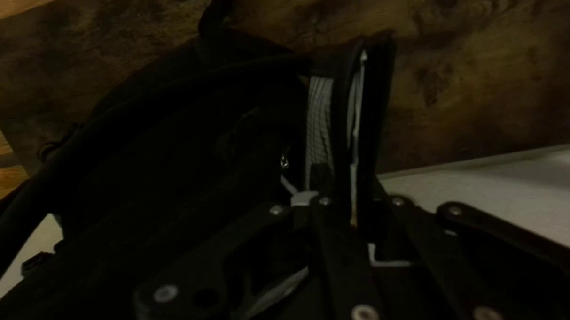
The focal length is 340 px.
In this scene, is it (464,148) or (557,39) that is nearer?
(557,39)

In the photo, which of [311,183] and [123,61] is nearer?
[311,183]

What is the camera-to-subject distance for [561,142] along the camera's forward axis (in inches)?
18.27

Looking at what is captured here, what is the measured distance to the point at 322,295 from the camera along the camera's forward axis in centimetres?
8.5

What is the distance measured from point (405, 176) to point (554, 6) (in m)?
0.265

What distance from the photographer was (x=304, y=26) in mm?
444

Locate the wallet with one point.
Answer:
(342, 118)

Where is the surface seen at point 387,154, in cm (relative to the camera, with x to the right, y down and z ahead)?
(14.9, -0.8, 50.5)

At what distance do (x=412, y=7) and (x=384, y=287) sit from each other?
415 mm

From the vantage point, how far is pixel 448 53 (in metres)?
0.434

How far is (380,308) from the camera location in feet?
0.234

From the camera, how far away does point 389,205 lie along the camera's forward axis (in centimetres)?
12.6

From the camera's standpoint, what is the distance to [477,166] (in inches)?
19.32

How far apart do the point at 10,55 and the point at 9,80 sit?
0.133 ft

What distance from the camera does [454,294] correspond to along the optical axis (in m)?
0.076

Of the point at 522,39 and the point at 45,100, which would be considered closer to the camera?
the point at 522,39

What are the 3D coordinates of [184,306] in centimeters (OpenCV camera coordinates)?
(-2.4, 3.5, 8.1)

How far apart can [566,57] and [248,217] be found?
1.588 ft
